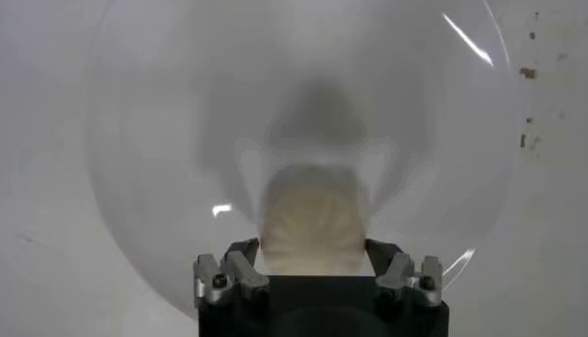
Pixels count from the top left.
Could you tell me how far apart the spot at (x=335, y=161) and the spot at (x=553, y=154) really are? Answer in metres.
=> 0.198
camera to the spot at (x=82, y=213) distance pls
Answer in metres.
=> 0.242
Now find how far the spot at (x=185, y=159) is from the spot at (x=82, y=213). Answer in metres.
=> 0.091
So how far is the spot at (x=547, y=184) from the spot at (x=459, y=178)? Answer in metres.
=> 0.094
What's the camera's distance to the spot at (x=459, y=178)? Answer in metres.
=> 0.256
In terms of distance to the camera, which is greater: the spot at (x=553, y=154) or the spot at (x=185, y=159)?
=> spot at (x=553, y=154)
